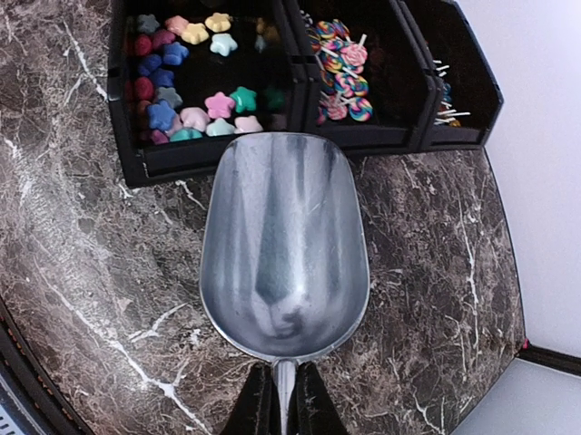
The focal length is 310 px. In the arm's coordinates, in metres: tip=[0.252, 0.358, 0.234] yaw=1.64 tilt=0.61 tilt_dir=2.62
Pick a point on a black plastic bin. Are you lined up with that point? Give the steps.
Black plastic bin: pixel (438, 23)
Going straight down, the gripper lands at: (202, 280)
Gap right in the picture: about 0.244 m
Gap up in the picture: about 0.298 m
Picture right, in the arm's axes = (cos(yaw), sin(yaw)) = (cos(1.64), sin(1.64)) = (-0.069, 0.998)
Picture up, in the arm's axes = (-sin(yaw), cos(yaw)) = (-0.998, -0.069)
Move = gap right * picture right + gap up * picture up = 0.244 * (-0.069, 0.998) + 0.298 * (-0.998, -0.069) = (-0.314, 0.223) m
New position = tip + move = (0.252, 0.358) + (-0.314, 0.223) = (-0.062, 0.581) m
Length of the move = sqrt((-0.314)^2 + 0.223^2) = 0.385 m
Lined up (within 0.02 m)? 0.385 >= 0.02, so no
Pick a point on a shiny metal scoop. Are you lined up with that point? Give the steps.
Shiny metal scoop: pixel (285, 272)
Going straight down, the gripper lands at: (202, 280)
Gap right in the picture: about 0.005 m
Gap up in the picture: about 0.034 m
Picture right, in the arm's axes = (cos(yaw), sin(yaw)) = (cos(1.64), sin(1.64)) = (-0.069, 0.998)
Picture up, in the arm's axes = (-sin(yaw), cos(yaw)) = (-0.998, -0.069)
Move = gap right * picture right + gap up * picture up = 0.005 * (-0.069, 0.998) + 0.034 * (-0.998, -0.069) = (-0.034, 0.003) m
New position = tip + move = (0.252, 0.358) + (-0.034, 0.003) = (0.218, 0.361) m
Length of the move = sqrt((-0.034)^2 + 0.003^2) = 0.034 m
Lined up (within 0.02 m)? 0.034 >= 0.02, so no
